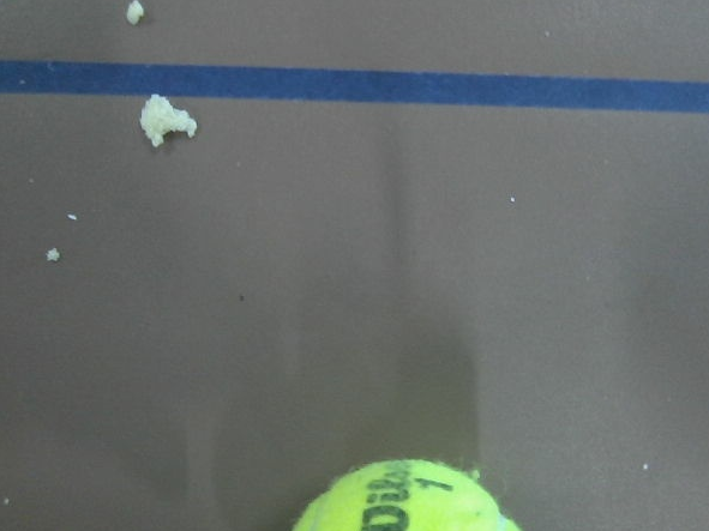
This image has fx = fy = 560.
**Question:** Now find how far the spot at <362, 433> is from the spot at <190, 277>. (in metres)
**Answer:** 0.07 metres or so.

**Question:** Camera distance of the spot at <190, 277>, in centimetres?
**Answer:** Estimated at 17 centimetres.

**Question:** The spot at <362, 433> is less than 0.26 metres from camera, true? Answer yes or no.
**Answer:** yes

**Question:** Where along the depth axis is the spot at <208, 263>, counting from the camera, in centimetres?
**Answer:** Roughly 17 centimetres from the viewpoint.

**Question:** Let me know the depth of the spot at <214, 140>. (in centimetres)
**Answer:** Around 17 centimetres.

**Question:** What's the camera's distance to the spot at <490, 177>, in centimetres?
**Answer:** I'd estimate 17 centimetres.

